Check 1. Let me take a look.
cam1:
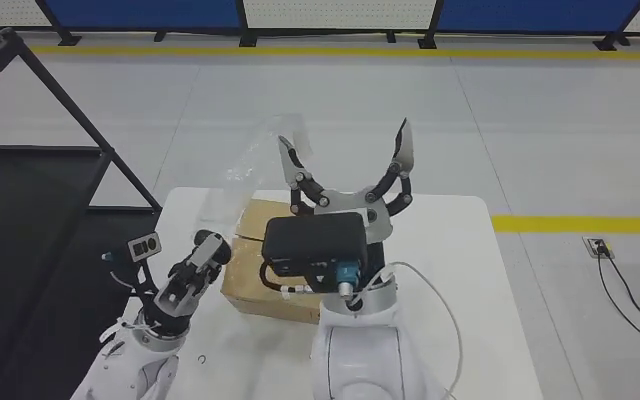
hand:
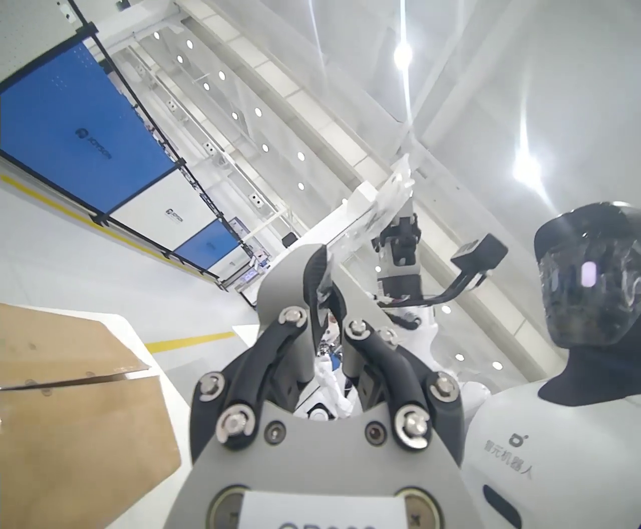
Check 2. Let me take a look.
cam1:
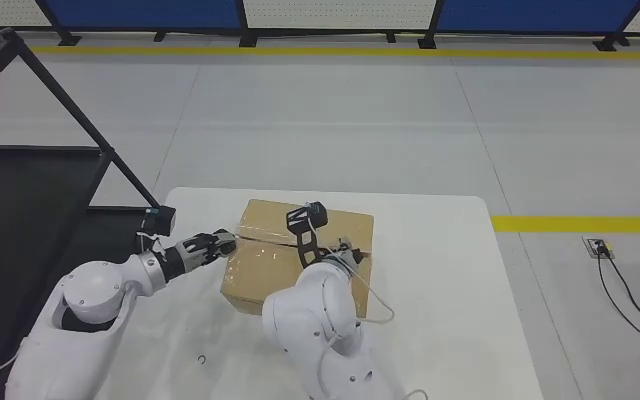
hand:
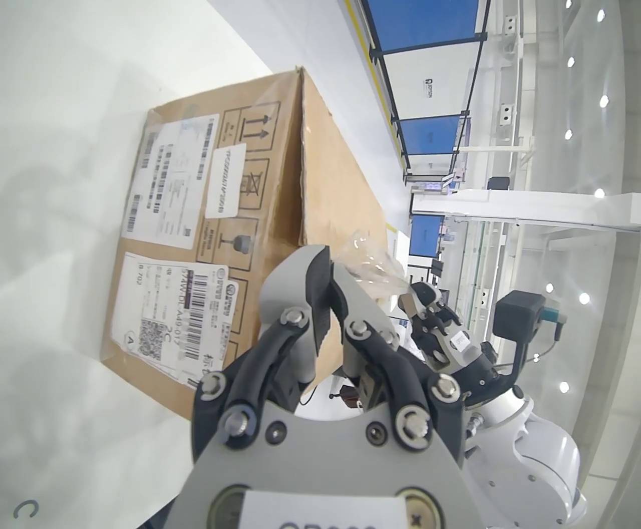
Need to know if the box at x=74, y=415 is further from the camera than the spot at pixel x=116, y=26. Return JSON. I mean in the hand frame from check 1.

{"answer": false}

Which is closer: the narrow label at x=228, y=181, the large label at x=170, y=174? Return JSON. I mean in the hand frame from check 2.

{"answer": "narrow label"}

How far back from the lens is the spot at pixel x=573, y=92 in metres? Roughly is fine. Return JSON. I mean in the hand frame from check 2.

{"answer_m": 4.0}

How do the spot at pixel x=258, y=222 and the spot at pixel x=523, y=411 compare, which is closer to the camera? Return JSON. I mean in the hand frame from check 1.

{"answer": "spot at pixel x=523, y=411"}

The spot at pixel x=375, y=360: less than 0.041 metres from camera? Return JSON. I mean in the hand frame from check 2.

{"answer": false}

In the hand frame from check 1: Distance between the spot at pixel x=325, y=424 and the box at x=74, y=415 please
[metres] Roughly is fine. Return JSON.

{"answer_m": 0.3}

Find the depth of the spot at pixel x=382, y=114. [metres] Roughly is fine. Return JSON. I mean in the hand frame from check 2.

{"answer_m": 3.2}

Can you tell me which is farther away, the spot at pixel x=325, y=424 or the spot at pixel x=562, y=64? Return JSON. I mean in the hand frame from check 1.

{"answer": "spot at pixel x=562, y=64"}

